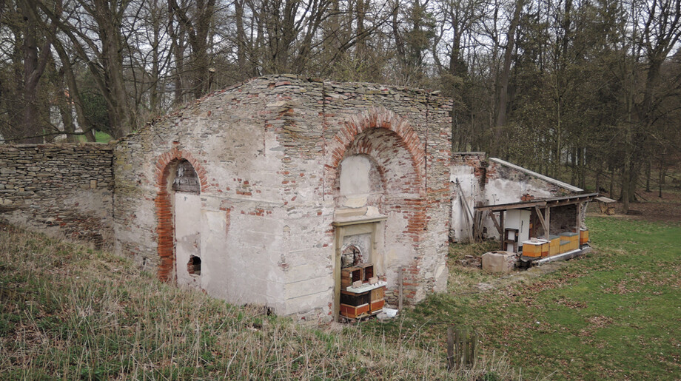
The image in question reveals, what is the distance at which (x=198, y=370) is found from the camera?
488cm

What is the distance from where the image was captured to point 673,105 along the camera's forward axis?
81.7ft

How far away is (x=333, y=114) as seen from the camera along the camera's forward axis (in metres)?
8.67

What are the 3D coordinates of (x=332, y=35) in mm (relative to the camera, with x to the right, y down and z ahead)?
(-293, -5863, 17422)

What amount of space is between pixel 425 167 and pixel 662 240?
1325 centimetres

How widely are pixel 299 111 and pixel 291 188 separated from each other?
54.0 inches

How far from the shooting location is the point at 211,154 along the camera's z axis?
9.31 m

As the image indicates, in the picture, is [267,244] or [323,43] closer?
[267,244]

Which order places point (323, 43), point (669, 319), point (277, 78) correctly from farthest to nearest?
point (323, 43) → point (669, 319) → point (277, 78)

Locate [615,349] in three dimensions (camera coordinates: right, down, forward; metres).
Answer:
(5.11, 2.96, 8.58)

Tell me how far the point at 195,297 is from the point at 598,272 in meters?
12.0

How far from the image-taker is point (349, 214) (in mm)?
9836

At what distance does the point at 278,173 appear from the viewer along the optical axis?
26.8 ft

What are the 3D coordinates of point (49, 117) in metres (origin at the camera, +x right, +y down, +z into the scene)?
(-12.19, -3.07, 19.38)

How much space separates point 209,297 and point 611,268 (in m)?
12.4

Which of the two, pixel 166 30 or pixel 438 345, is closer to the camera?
pixel 438 345

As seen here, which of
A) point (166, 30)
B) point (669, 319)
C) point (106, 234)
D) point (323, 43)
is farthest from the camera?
point (323, 43)

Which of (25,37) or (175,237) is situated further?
(25,37)

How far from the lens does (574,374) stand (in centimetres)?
768

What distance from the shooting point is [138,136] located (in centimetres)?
1137

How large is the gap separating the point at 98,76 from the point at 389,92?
9.87 meters

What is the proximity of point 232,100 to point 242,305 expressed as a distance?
12.6ft

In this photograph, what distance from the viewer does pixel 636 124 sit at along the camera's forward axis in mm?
22812
